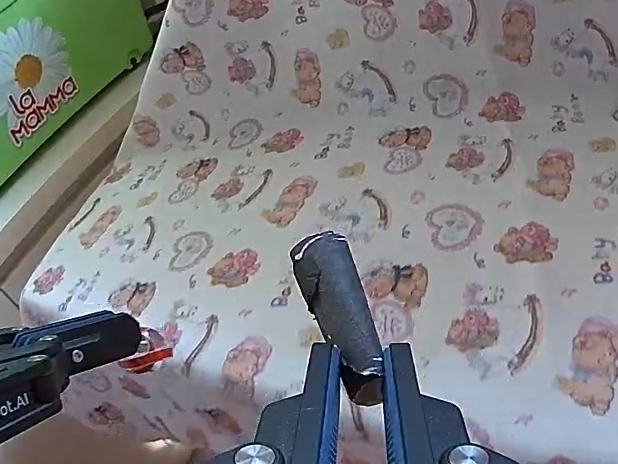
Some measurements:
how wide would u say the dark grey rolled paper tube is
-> 0.015 metres
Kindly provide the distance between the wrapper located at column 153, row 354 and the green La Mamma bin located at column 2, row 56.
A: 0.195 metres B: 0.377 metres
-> B: 0.377 metres
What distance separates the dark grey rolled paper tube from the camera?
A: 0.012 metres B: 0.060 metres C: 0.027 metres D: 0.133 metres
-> D: 0.133 metres
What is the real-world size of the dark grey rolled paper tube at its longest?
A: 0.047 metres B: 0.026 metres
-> A: 0.047 metres
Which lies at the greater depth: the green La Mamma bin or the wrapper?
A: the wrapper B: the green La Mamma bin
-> B: the green La Mamma bin
